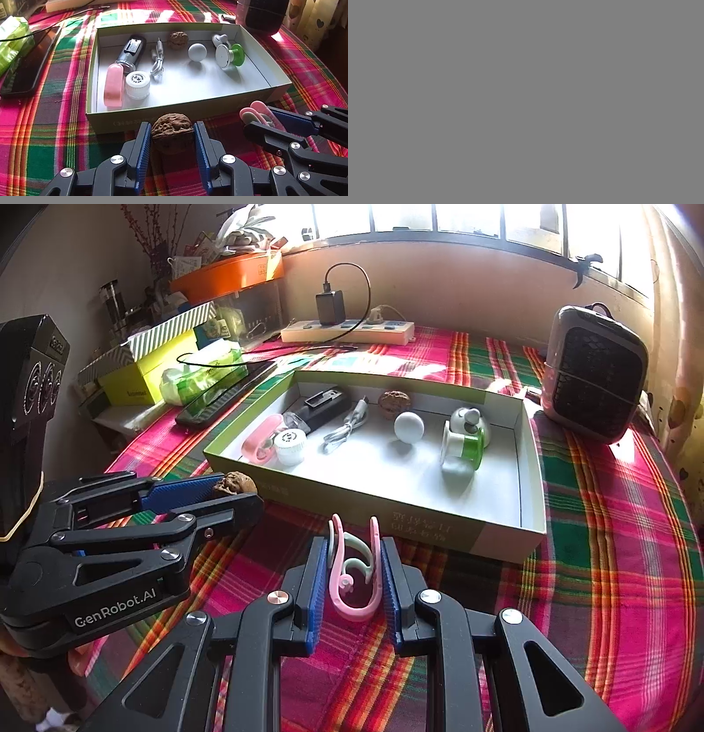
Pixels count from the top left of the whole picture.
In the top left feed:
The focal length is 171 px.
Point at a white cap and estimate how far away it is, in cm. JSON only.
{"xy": [137, 83], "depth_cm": 17.5}
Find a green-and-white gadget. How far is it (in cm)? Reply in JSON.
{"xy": [229, 55], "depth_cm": 21.5}
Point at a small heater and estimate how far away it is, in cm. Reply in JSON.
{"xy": [263, 3], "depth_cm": 28.1}
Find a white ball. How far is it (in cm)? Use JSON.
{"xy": [197, 52], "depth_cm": 22.8}
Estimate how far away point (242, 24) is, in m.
0.323
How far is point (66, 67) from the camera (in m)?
0.208
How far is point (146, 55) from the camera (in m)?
0.235
